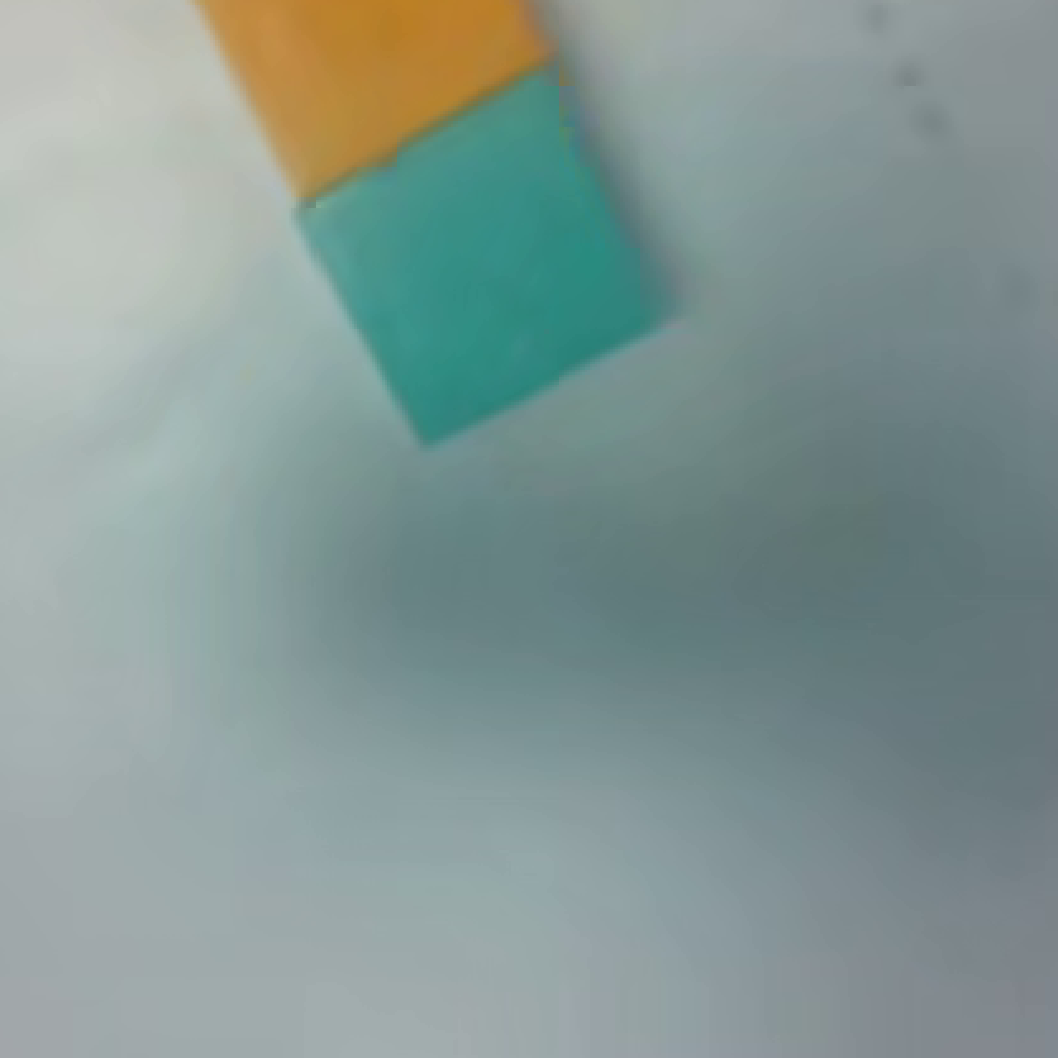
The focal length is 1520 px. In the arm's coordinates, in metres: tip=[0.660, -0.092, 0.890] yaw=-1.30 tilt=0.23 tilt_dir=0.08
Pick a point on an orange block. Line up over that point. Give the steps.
Orange block: pixel (360, 8)
Spot straight below the gripper: (378, 500)
Error right in the image ≈ -0.003 m
Error up in the image ≈ 0.081 m
Image right, in the arm's axes = (cos(yaw), sin(yaw)) = (cos(-1.30), sin(-1.30)) = (0.267, -0.964)
Image up, in the arm's axes = (-sin(yaw), cos(yaw)) = (0.964, 0.267)
Move = error right * image right + error up * image up = -0.003 * (0.267, -0.964) + 0.081 * (0.964, 0.267) = (0.077, 0.025) m
Target = tip + move = (0.660, -0.092) + (0.077, 0.025) = (0.737, -0.067) m
Length of the move = sqrt(0.077^2 + 0.025^2) = 0.081 m
Lined up already (within 0.02 m)? 0.081 >= 0.02, so no
